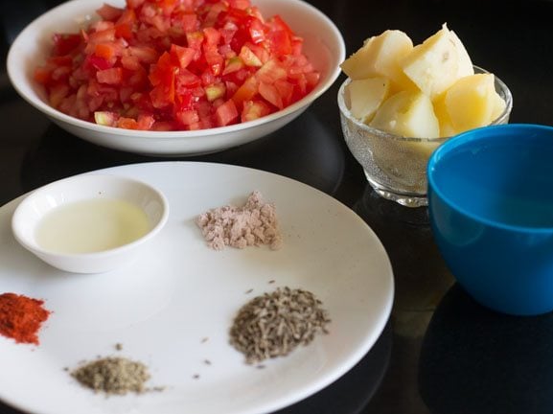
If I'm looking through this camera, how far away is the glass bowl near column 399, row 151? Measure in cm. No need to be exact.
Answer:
64 centimeters.
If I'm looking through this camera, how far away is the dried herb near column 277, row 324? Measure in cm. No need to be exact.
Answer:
58 centimeters.
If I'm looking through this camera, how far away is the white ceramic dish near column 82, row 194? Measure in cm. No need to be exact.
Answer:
65 centimeters.
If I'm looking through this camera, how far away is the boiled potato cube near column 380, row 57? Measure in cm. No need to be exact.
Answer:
63 centimeters.
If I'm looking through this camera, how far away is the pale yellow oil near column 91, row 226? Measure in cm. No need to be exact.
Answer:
63 centimeters.
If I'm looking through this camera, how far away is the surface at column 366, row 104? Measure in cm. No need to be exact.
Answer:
65 centimeters.
